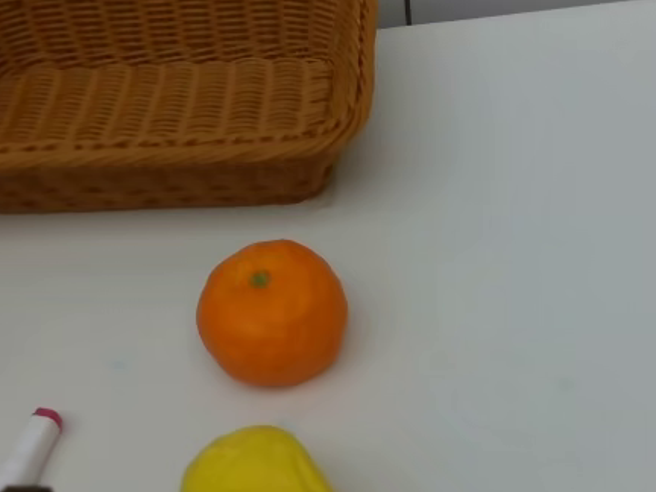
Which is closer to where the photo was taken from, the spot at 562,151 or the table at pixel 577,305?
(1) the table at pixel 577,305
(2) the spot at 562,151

1

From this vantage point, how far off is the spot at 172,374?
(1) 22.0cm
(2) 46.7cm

2

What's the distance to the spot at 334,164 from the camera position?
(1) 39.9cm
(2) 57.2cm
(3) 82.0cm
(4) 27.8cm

2

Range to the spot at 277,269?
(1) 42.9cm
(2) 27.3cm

1

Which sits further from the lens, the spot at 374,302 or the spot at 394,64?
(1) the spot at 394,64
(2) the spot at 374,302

1

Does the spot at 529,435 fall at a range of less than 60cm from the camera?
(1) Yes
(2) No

1

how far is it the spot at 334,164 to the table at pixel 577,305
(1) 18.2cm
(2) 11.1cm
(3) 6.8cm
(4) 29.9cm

1

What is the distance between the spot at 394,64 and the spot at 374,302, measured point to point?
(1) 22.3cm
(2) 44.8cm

1

